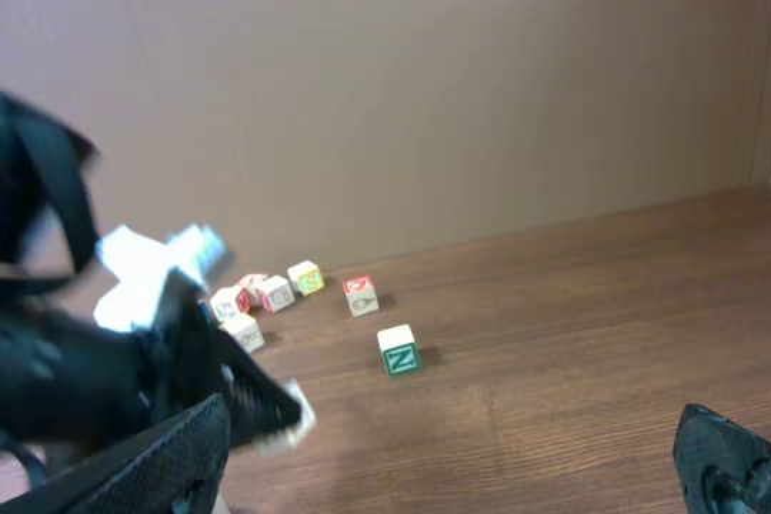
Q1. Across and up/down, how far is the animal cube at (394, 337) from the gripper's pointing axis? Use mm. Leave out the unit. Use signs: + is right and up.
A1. (-52, -164)

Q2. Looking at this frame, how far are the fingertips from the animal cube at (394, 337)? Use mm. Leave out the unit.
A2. 320

